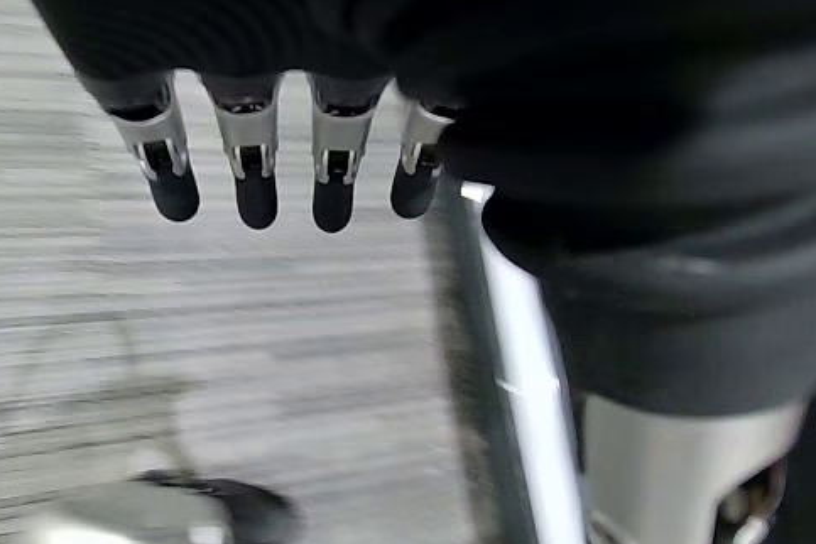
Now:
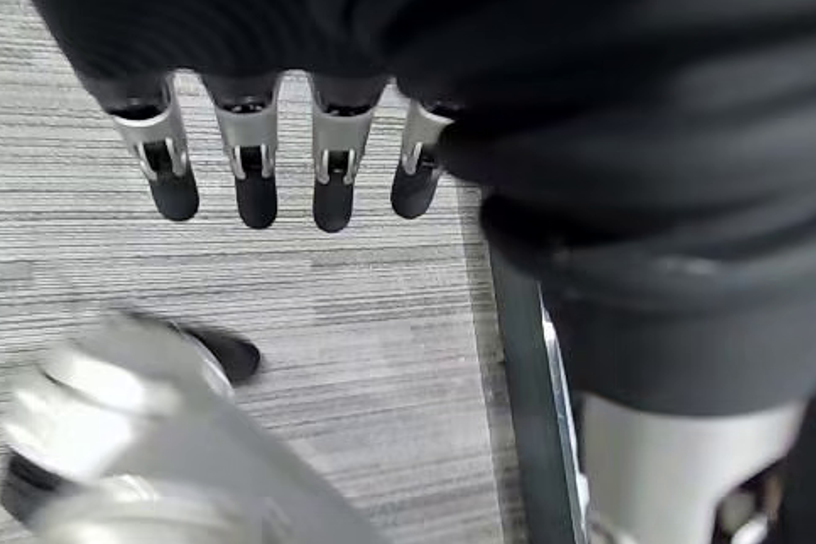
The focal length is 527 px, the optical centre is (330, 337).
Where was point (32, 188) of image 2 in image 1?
out of view
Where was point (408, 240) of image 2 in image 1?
[375, 325]
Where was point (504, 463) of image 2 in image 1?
out of view
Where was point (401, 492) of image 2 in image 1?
out of view
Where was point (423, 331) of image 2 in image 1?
[395, 420]
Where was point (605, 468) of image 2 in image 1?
on the gripper
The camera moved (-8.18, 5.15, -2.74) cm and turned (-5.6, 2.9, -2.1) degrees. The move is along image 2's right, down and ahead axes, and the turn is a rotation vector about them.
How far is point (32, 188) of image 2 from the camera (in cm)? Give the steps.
Same point in image 1: out of view, so can't triangulate
Depth by eye ≈ 59.1 cm
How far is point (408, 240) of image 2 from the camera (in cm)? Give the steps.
Same point in image 1: (375, 325)
Lens distortion: small
Without the rotation = (375, 325) rotated by (5.6, -2.9, 2.1) degrees = (350, 274)
Disparity in x = 350 - 408 = -58 px
Pixels from centre = 350 - 330 = 20 px
Depth = (focal length × move right - pixels from centre × move ahead) / disparity = (527 × (-8.18) - 20 × (-2.74)) / (-58) = (-4310.86 - (-54.8)) / (-58) = -4256.06 / (-58) = 73.4 cm
